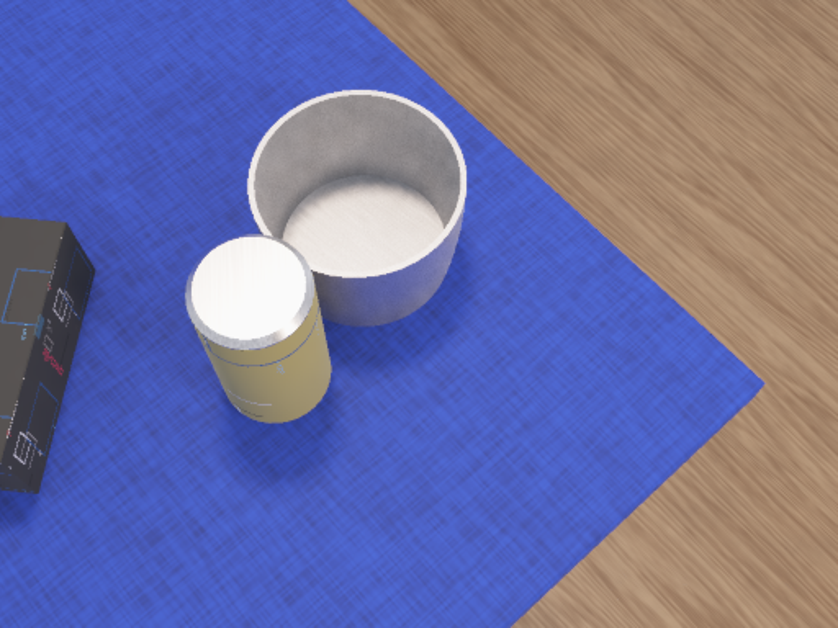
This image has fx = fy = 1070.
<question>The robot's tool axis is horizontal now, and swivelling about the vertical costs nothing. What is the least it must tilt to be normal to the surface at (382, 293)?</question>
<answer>Around 3 degrees</answer>
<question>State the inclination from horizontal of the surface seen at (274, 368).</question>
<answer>Around 90 degrees</answer>
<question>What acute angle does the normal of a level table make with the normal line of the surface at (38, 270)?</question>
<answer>Around 0 degrees</answer>
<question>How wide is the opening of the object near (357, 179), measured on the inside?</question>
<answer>Around 0.119 m</answer>
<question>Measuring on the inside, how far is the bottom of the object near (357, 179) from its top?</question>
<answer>Around 0.080 m</answer>
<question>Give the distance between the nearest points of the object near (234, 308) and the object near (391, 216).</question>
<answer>Around 0.006 m</answer>
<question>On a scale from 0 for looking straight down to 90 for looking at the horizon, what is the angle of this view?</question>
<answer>Around 25 degrees</answer>
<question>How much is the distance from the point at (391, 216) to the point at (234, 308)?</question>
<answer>Around 0.185 m</answer>
